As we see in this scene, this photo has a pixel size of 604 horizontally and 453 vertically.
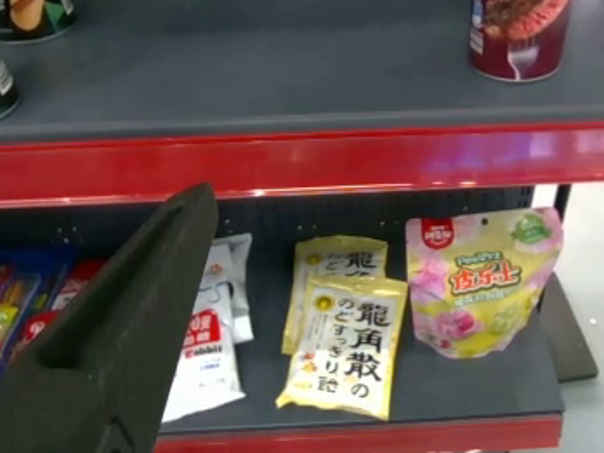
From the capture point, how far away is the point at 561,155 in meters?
0.349

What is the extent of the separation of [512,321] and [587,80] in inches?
16.39

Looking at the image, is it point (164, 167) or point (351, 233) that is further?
point (351, 233)

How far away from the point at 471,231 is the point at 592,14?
29.7cm

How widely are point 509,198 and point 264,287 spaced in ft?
1.212

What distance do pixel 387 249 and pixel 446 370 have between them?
202 millimetres

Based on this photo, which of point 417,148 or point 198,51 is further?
point 198,51

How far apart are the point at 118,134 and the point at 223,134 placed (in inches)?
2.54

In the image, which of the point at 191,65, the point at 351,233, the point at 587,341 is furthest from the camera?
the point at 587,341

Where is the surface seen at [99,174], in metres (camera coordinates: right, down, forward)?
(-0.124, -0.032, 0.376)

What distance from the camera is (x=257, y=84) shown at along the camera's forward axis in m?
0.401

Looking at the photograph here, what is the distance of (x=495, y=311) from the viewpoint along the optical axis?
0.675 meters

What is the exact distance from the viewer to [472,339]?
0.707 metres

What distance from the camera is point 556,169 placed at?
353mm

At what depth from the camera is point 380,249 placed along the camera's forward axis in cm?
81.8

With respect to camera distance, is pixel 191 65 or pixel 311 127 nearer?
pixel 311 127

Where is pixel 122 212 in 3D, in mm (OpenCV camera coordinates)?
(-246, -19, 835)

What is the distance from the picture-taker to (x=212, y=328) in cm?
74.1

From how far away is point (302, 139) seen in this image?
353mm

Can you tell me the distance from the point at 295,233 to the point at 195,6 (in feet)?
1.363

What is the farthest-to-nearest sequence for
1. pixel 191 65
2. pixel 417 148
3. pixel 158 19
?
1. pixel 158 19
2. pixel 191 65
3. pixel 417 148

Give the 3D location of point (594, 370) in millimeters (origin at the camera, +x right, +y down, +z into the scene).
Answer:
(687, 342, 1250)

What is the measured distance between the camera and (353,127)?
0.351 metres
